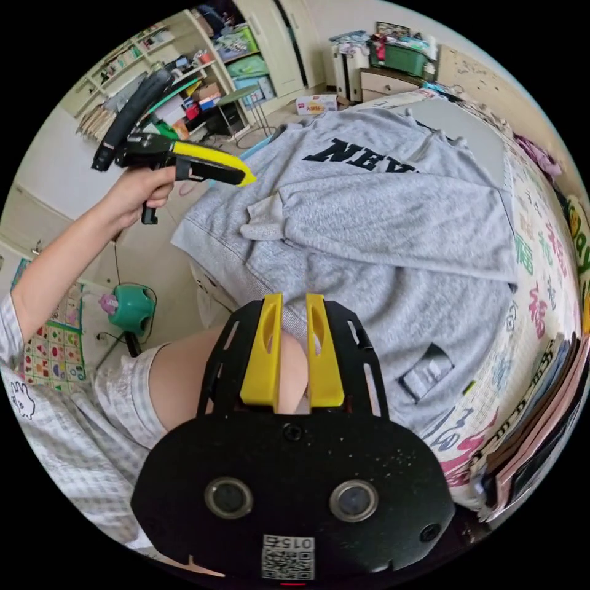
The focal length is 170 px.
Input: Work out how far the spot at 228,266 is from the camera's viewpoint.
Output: roughly 30.6 cm
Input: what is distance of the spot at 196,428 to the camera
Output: roughly 4.3 cm
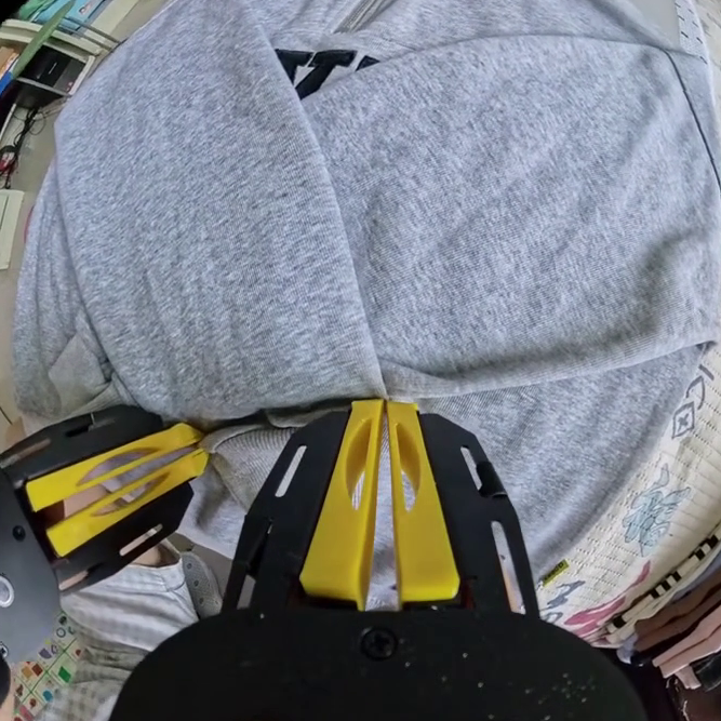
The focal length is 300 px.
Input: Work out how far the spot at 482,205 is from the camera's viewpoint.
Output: roughly 16.7 cm
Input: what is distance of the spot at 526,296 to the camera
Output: roughly 17.2 cm
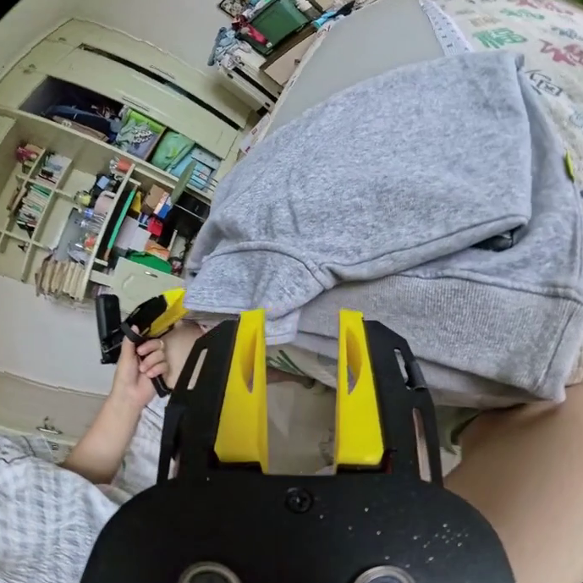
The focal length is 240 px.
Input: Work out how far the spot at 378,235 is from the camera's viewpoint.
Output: roughly 20.9 cm
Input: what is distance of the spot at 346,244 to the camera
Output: roughly 22.4 cm
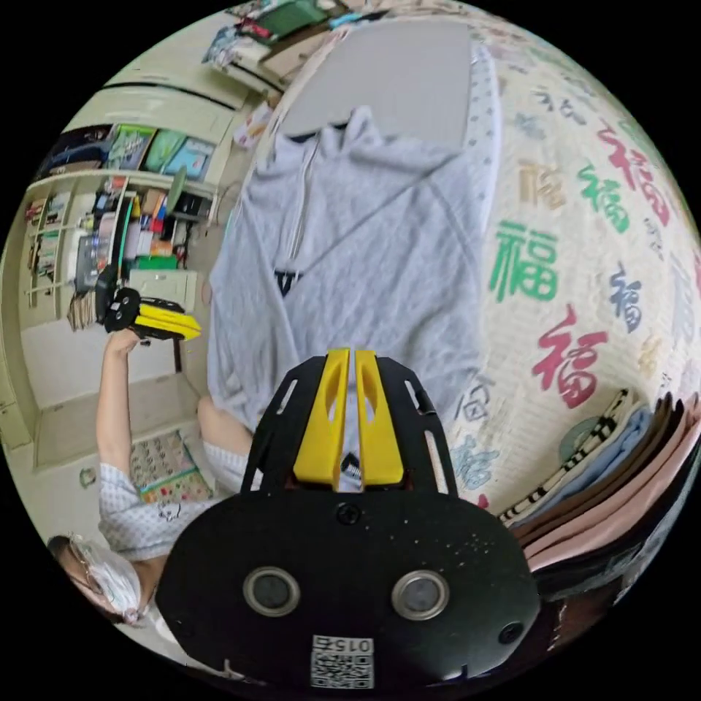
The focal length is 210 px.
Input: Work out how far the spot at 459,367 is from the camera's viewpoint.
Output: roughly 27.8 cm
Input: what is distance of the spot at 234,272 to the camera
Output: roughly 49.1 cm
